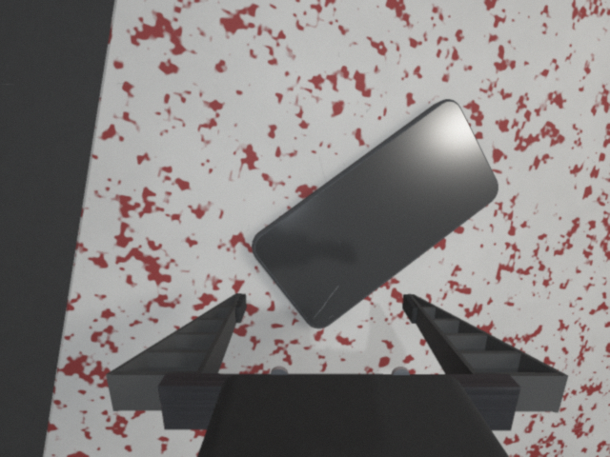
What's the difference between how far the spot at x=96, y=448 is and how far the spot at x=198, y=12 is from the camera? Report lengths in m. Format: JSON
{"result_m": 0.027}

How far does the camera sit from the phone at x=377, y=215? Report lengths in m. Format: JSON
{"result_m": 0.180}

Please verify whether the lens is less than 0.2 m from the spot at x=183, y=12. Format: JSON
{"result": true}

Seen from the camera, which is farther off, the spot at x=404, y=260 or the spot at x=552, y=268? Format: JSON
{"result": "spot at x=552, y=268"}

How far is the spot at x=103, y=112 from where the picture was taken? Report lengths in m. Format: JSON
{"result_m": 0.152}

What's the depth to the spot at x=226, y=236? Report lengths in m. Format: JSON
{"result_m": 0.173}

